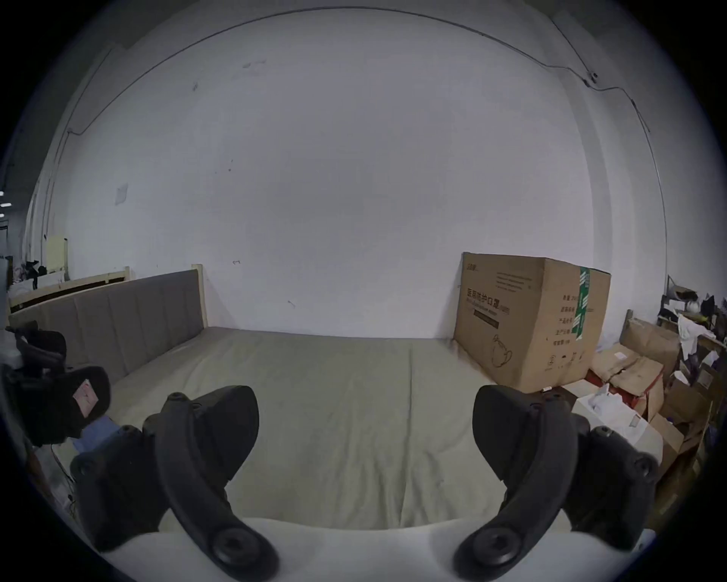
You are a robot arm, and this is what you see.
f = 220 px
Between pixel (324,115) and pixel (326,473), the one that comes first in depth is pixel (326,473).
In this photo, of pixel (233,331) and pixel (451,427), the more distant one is pixel (233,331).
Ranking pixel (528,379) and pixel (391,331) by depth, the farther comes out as pixel (391,331).
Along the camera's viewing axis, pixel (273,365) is 77.3 cm out.
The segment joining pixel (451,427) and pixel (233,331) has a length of 114.7 cm.
